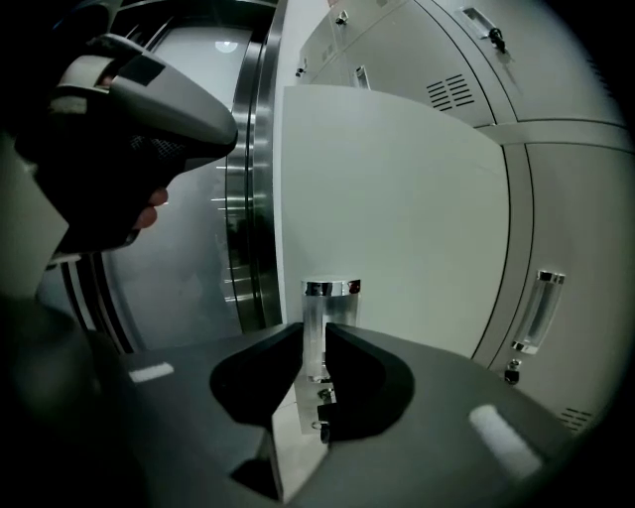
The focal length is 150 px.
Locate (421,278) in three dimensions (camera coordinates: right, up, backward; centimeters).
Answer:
(16.6, -4.2, -20.8)

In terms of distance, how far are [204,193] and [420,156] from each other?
0.790m

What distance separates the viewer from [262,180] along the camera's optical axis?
0.498 m

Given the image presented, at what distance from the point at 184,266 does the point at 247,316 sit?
1.329 feet

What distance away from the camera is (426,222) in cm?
19.5

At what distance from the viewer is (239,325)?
28.27 inches

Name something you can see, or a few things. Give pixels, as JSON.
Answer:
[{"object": "locker door", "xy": [397, 198]}]

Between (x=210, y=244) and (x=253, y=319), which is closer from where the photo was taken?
(x=210, y=244)

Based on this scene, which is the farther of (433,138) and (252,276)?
(252,276)

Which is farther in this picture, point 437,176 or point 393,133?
point 393,133

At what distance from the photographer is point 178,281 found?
21.63 inches

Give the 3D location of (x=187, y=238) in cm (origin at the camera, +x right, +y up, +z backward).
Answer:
(-59.3, 6.1, -55.7)

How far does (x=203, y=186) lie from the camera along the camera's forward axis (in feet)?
1.851

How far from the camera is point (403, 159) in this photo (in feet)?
0.681

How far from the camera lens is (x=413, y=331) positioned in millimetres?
218

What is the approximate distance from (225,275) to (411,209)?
2.539 feet

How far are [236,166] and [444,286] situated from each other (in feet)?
2.812

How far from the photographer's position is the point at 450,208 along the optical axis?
0.164 m
